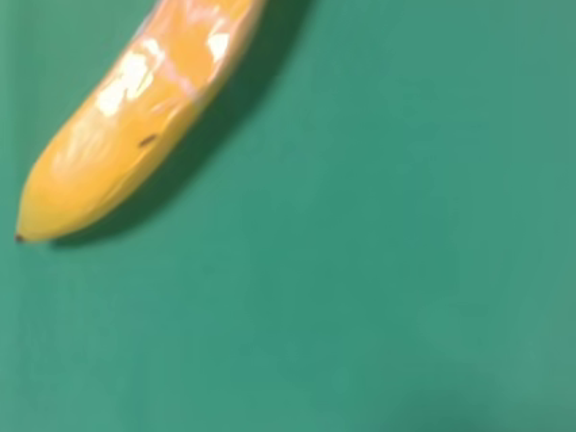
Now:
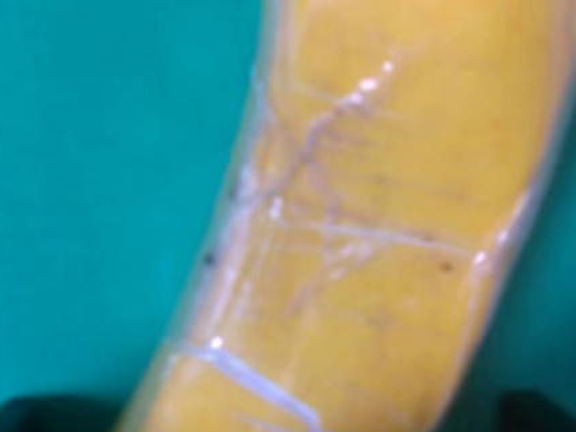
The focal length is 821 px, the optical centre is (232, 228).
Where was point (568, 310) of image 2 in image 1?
[305, 112]
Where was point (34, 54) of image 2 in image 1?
out of view
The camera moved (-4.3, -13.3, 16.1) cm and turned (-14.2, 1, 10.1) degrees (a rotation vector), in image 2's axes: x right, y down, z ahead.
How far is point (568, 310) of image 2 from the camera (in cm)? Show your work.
Same point in image 1: (305, 112)
Lens distortion: small
With the camera's turn undone = (305, 112) rotated by (14.2, -1, -10.1) degrees = (253, -117)
Shift in y = -117 - 310 = -427 px
Pixels from centre = -117 - 228 = -345 px
Depth = (focal length * move down - pixels from centre * move ahead) / shift = (821 * (-13.3) - (-345) * 16.1) / (-427) = (-10919.3 - (-5554.5)) / (-427) = -5364.8 / (-427) = 12.6 cm
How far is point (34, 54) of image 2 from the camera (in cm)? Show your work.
Same point in image 1: out of view, so can't triangulate
Depth: about 11.1 cm
